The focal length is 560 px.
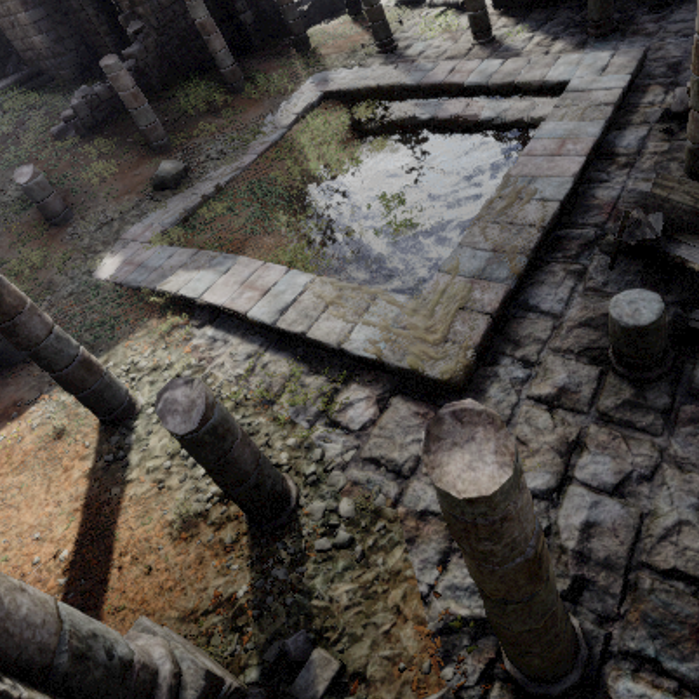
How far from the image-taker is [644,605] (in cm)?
511

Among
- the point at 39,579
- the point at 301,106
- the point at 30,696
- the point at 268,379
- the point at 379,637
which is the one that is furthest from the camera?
the point at 301,106

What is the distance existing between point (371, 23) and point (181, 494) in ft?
50.1

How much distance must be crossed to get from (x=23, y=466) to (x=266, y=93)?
12576mm

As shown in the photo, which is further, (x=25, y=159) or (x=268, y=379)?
(x=25, y=159)

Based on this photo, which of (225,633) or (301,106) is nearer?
(225,633)

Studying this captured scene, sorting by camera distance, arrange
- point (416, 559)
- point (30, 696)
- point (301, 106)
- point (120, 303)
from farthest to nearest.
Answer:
point (301, 106)
point (120, 303)
point (416, 559)
point (30, 696)

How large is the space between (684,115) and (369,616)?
9597 millimetres

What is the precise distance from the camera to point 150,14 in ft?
55.7

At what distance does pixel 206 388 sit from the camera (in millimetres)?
5827

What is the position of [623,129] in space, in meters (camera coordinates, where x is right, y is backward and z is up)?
(5.25, -9.83, 4.21)

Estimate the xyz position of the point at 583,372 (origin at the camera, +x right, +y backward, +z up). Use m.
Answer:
(2.95, -6.86, -0.27)

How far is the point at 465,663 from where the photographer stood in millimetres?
5411

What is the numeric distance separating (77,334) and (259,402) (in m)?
4.85

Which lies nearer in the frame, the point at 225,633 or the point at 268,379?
the point at 225,633

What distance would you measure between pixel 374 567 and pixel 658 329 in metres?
4.03

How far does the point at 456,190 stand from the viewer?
35.8ft

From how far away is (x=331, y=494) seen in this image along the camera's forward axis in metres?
7.07

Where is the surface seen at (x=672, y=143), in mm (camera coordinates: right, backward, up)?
(5718, -9057, 3646)

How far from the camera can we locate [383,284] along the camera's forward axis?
31.7ft

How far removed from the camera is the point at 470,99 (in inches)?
522

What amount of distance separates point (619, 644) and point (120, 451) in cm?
675

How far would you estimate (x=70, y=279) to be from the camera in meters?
12.9
